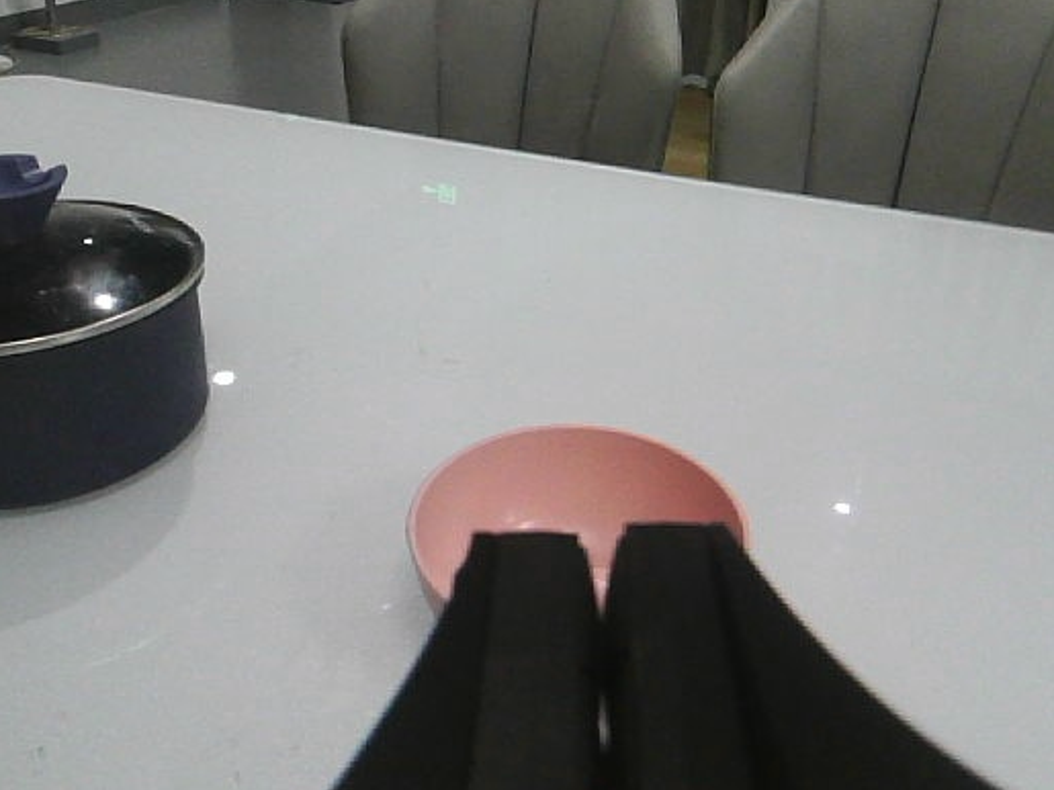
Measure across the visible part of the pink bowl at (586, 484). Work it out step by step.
Real size ≈ 13.6 cm
Edge pixels: (407, 521), (738, 504)
Size in the image = √((738 - 407)² + (521 - 504)²) = 331 px
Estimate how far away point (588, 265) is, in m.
0.761
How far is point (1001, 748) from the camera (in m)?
0.389
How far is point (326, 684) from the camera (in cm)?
39.5
